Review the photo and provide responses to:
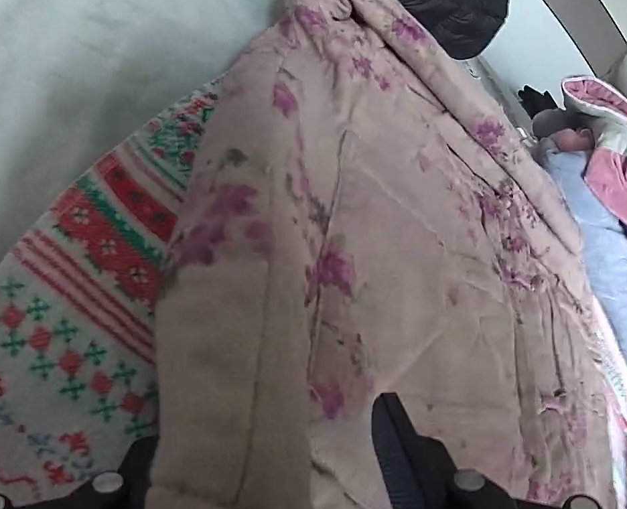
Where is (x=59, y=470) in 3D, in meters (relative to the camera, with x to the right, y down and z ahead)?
(-0.066, 0.054, 0.080)

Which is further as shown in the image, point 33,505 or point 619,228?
point 619,228

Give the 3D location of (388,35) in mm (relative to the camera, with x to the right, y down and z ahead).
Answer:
(62, -180, 298)

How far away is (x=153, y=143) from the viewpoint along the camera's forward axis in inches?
6.08

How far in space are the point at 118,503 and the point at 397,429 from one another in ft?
0.22

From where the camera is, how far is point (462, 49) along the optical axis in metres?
0.66

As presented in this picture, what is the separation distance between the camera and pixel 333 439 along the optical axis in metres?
0.12

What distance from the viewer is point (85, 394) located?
9.6 cm

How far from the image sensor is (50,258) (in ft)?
0.35

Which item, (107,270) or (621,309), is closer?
(107,270)

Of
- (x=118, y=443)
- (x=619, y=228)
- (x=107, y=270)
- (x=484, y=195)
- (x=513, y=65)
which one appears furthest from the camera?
(x=513, y=65)

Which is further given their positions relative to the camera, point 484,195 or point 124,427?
point 484,195

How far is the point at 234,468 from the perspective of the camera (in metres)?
0.07

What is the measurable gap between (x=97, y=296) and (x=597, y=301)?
78.6 cm

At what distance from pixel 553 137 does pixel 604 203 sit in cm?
18.0

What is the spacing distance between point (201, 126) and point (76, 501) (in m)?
0.16

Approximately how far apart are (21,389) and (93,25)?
0.587 feet

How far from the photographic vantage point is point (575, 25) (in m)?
1.65

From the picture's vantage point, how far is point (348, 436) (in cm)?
12.9

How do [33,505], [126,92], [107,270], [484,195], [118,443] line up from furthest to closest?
[484,195]
[126,92]
[107,270]
[118,443]
[33,505]

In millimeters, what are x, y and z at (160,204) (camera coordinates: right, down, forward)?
(-55, -19, 142)

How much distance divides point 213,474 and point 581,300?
0.51 meters

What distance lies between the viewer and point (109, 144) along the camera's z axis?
143 mm
